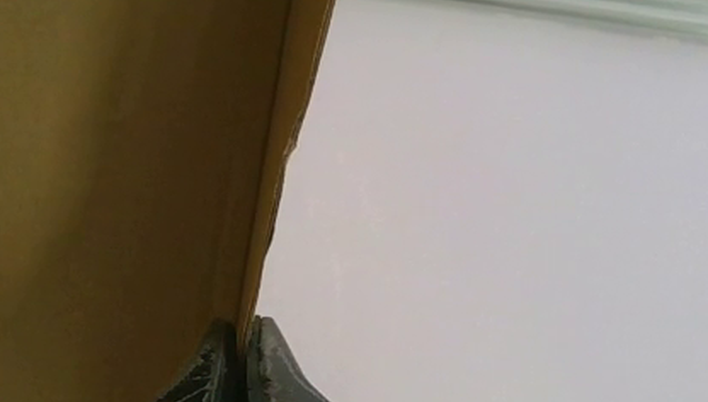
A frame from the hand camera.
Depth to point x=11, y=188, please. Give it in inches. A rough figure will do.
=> 6in
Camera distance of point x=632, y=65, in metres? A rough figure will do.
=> 0.72m
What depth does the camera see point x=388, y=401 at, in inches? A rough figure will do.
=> 23in
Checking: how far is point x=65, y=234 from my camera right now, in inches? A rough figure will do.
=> 7in
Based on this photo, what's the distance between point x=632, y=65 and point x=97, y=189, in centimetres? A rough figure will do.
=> 65cm
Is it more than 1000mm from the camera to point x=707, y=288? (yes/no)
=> No
